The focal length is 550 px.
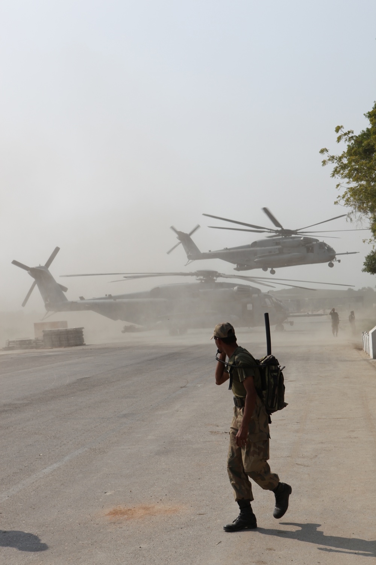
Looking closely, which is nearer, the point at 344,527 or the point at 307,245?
the point at 344,527

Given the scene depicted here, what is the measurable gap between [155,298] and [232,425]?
114 ft

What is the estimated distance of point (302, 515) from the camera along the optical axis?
4641mm

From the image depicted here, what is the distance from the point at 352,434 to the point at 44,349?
28699 millimetres

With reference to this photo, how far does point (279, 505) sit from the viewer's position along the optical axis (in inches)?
177

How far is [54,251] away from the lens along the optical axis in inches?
1752

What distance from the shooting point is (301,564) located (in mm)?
3684

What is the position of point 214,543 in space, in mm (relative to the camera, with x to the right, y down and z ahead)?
(197, 1958, 4109)

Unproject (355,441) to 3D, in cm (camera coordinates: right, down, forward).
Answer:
(218, 207, 712)

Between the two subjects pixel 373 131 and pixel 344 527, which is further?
pixel 373 131

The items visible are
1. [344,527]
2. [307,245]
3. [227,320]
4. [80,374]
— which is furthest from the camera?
[227,320]

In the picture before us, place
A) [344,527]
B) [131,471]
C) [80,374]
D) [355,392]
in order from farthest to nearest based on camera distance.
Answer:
[80,374], [355,392], [131,471], [344,527]

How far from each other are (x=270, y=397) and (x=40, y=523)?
89.4 inches

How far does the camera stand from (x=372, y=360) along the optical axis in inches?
688

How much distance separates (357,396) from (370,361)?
7.16 metres

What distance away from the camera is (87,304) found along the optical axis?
3988cm

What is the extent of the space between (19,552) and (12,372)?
15624 mm

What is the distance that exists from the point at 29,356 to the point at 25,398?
51.3 feet

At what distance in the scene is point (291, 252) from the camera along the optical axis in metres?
30.0

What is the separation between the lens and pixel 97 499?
5.25 metres

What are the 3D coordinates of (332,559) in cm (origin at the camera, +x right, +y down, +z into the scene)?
(99, 189, 373)

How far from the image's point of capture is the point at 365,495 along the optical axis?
16.5ft

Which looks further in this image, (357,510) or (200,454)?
(200,454)
